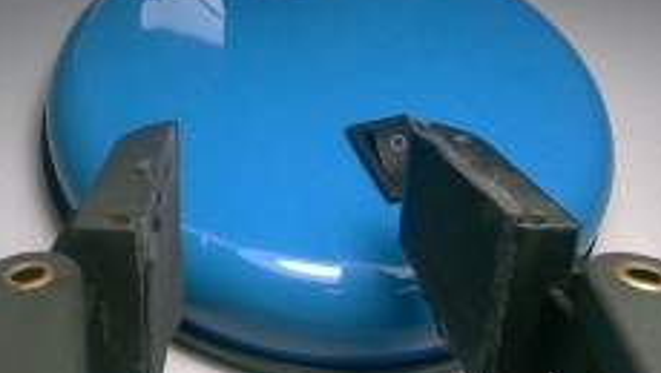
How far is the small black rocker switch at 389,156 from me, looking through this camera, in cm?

roughly 13.1 cm

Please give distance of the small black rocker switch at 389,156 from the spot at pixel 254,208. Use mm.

roughly 30 mm

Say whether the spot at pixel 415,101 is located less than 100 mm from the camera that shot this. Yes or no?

no

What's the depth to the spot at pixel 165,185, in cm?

roughly 8.6 cm

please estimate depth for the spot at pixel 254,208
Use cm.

roughly 12.1 cm

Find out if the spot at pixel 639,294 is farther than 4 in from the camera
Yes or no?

no

